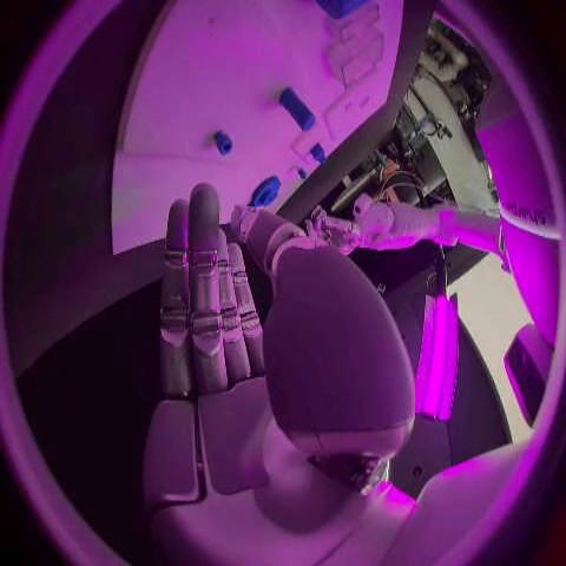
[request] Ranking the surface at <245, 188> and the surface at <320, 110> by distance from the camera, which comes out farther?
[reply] the surface at <245, 188>
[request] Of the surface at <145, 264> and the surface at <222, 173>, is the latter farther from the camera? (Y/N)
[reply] N
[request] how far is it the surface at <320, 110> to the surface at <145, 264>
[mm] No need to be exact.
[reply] ~321 mm
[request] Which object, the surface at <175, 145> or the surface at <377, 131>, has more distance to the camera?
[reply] the surface at <377, 131>
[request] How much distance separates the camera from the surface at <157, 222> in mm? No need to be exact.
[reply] ~145 mm
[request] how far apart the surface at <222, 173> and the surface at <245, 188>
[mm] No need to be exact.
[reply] ~70 mm
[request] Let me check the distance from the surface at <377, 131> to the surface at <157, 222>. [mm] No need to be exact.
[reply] ~612 mm
